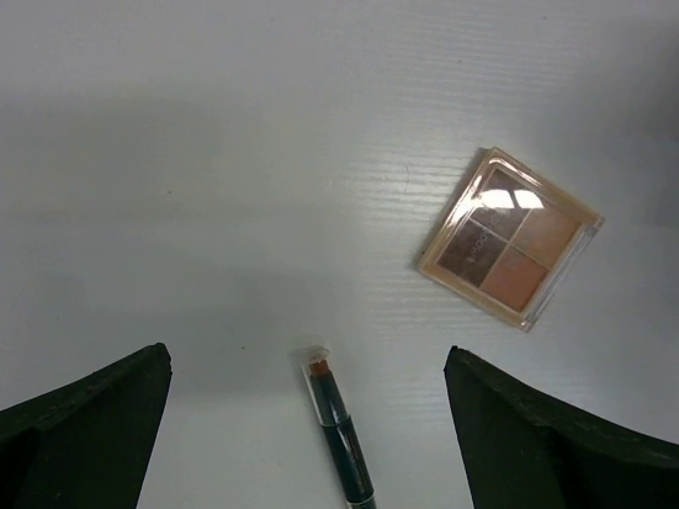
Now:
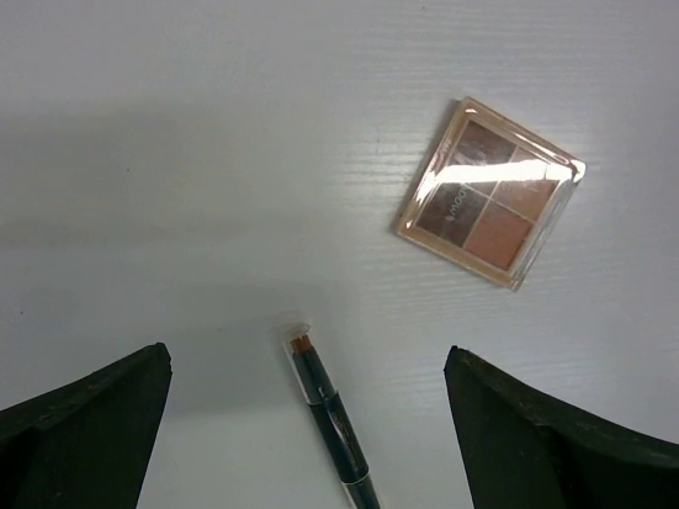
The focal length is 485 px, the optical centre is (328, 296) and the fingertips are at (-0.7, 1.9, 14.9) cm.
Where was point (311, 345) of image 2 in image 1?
[328, 370]
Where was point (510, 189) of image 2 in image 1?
[529, 235]
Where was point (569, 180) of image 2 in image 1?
[585, 233]
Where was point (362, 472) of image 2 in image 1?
[368, 494]
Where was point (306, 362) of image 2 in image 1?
[322, 386]
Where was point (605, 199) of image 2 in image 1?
[618, 253]
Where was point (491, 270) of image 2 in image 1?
[505, 310]
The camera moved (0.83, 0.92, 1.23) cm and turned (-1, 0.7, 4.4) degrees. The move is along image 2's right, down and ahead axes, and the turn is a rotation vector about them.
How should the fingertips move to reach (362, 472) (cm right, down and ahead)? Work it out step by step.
In image 1: (368, 494)
Lens distortion: small
With the camera's turn undone = (368, 494) rotated by (1, -0.7, -4.4) degrees = (376, 481)
Disparity in x = 376 - 362 = 14 px
Pixels from centre = 376 - 328 = 48 px
Depth = (focal length × move right - pixels from centre × move ahead) / disparity = (485 × 0.83 - 48 × 1.23) / 14 = (402.55 - 59.04) / 14 = 343.51 / 14 = 24.5 cm
Right of the camera = (x - centre x) × depth / focal length = (362 - 328) × 24.5 / 485 = 1.7 cm
Down from the camera = (y - centre y) × depth / focal length = (472 - 296) × 24.5 / 485 = 8.9 cm
From the fingertips = (right, down, depth) - fingertips = (1.7, 8.9, 24.5) - (-0.7, 1.9, 14.9) = (2.4, 7.0, 9.6) cm
Between the fingers? no
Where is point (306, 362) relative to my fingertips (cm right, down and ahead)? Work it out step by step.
In image 1: (322, 386)
Lens distortion: small
With the camera's turn undone = (322, 386) rotated by (1, -0.7, -4.4) degrees = (323, 378)
Disparity in x = 323 - 306 = 17 px
Pixels from centre = 323 - 328 = -5 px
Depth = (focal length × move right - pixels from centre × move ahead) / disparity = (485 × 0.83 - (-5) × 1.23) / 17 = (402.55 - (-6.15)) / 17 = 408.7 / 17 = 24.0 cm
Right of the camera = (x - centre x) × depth / focal length = (306 - 328) × 24.0 / 485 = -1.1 cm
Down from the camera = (y - centre y) × depth / focal length = (362 - 296) × 24.0 / 485 = 3.3 cm
From the fingertips = (right, down, depth) - fingertips = (-1.1, 3.3, 24.0) - (-0.7, 1.9, 14.9) = (-0.4, 1.4, 9.1) cm
Between the fingers? no
